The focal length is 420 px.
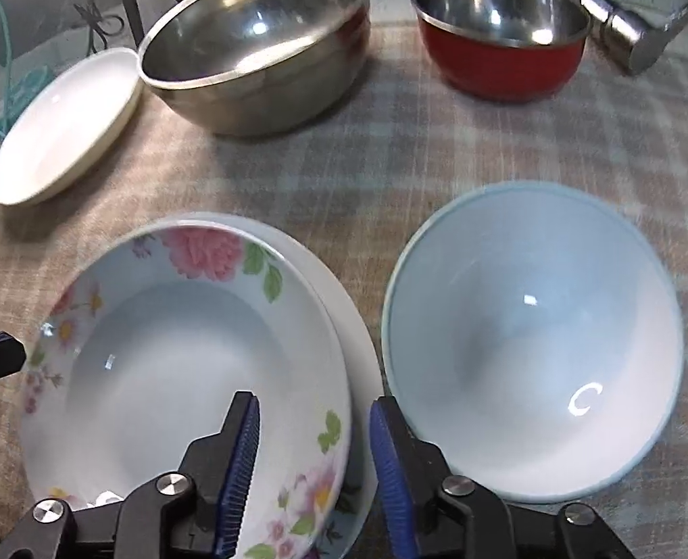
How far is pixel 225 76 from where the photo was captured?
175 millimetres

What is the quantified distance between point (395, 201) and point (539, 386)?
0.375 feet

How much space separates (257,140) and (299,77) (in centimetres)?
7.0

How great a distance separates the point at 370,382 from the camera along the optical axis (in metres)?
0.152

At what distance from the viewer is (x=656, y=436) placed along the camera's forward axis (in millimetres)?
98

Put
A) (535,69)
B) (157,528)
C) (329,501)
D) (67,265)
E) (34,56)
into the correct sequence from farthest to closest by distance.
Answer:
(34,56), (67,265), (535,69), (329,501), (157,528)

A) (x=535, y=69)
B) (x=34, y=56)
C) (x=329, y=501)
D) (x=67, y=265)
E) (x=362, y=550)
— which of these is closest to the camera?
(x=329, y=501)

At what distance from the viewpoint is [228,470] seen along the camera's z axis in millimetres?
80

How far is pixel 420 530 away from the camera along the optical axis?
6.6 cm

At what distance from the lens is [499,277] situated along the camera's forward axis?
158 millimetres

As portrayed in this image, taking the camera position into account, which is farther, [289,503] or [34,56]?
[34,56]

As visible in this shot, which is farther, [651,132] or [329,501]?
[651,132]

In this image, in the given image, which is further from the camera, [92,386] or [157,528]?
[92,386]

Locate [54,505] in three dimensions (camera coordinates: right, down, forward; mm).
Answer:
(-57, 45, 59)

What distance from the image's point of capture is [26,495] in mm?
186

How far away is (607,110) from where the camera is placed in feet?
0.704

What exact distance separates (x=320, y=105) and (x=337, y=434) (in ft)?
0.564

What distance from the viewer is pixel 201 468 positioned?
79 millimetres

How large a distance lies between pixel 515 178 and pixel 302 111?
0.120 metres

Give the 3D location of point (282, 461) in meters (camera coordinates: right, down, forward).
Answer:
(-0.024, 0.074, 0.157)

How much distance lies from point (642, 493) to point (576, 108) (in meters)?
0.219

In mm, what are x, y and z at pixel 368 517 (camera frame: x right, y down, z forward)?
(12, 102, 159)

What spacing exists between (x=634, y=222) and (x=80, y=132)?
1.395 feet
